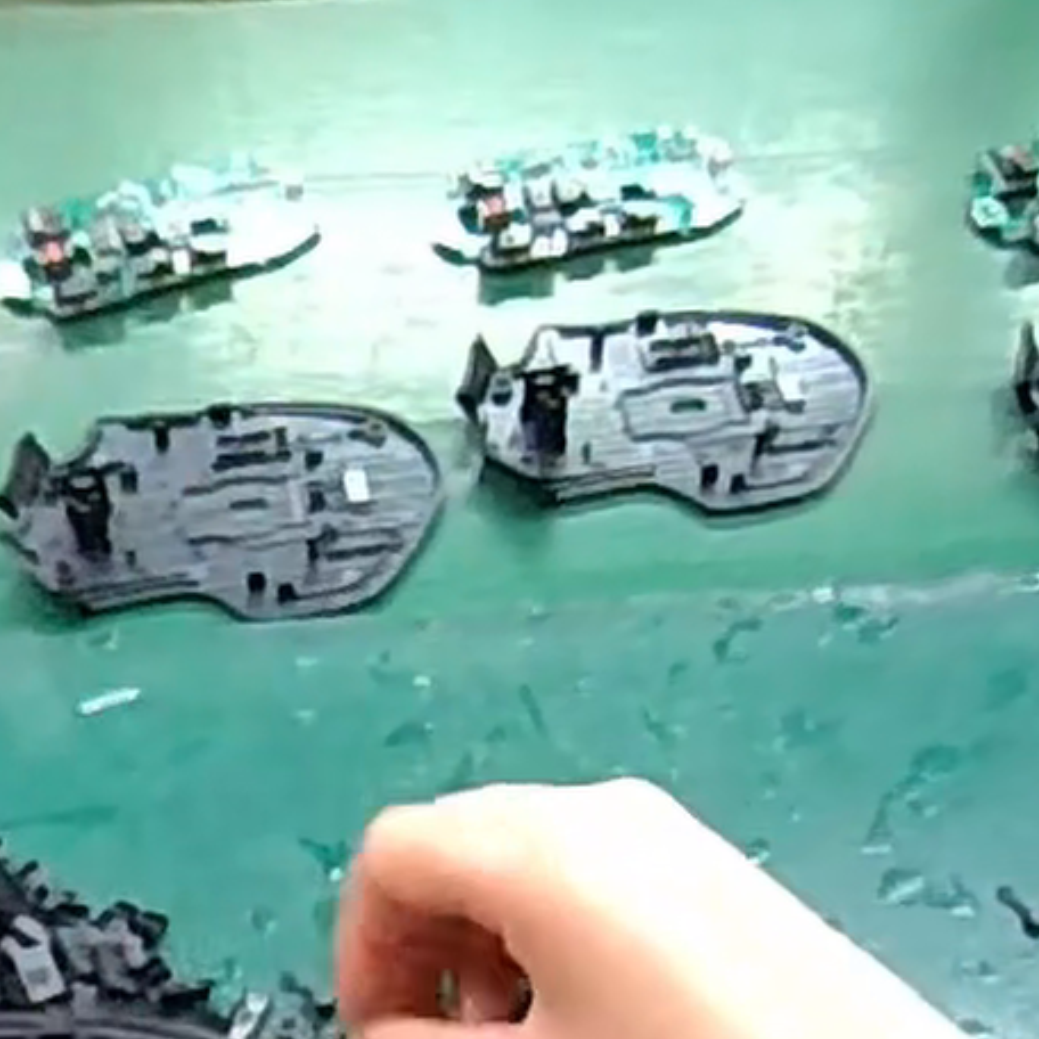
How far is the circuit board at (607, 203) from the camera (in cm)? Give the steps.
Endpoints: (433, 250), (742, 191)
True size ≈ 9.9 cm
Size in pixels = sqrt((742 - 433)^2 + (250 - 191)^2) = 315 px
Focal length ≈ 1810 px
Distance from the camera = focal length * true size / size in pixels = 1810 * 9.9 / 315 = 56.9 cm
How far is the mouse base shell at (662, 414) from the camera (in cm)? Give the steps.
Endpoints: (457, 401), (869, 417)
True size ≈ 11.9 cm
Size in pixels = sqrt((869 - 457)^2 + (417 - 401)^2) = 412 px
Distance from the camera = focal length * true size / size in pixels = 1810 * 11.9 / 412 = 52.3 cm
